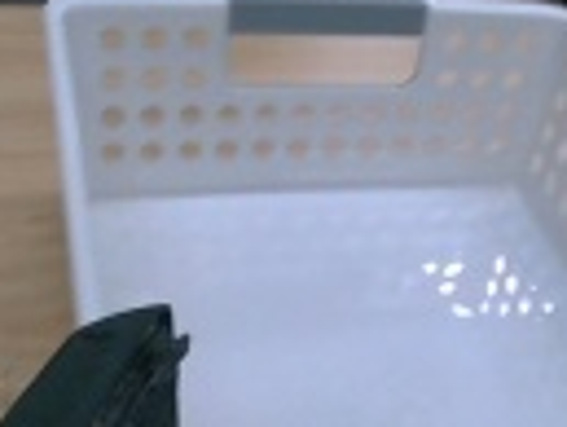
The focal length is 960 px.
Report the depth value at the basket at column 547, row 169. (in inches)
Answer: Approx. 16 in.
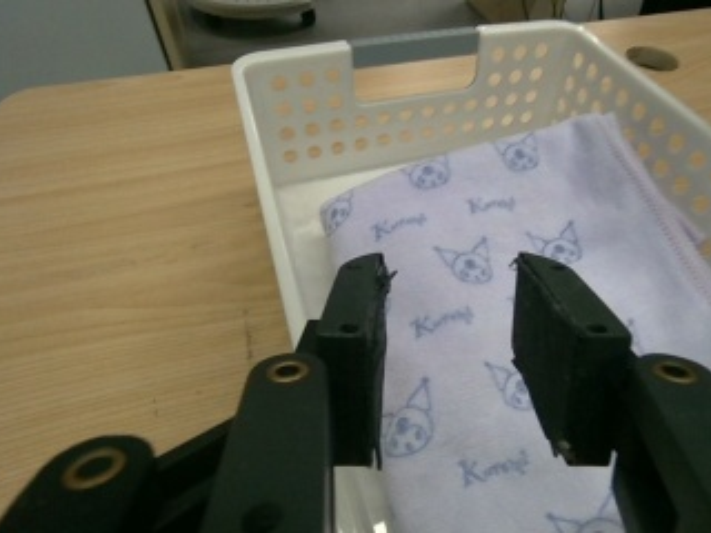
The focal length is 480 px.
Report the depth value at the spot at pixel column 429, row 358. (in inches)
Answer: Approx. 8 in.
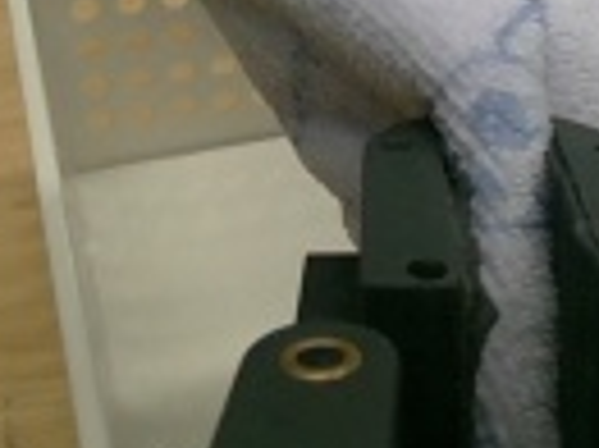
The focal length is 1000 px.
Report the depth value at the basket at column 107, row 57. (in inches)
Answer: Approx. 13 in.
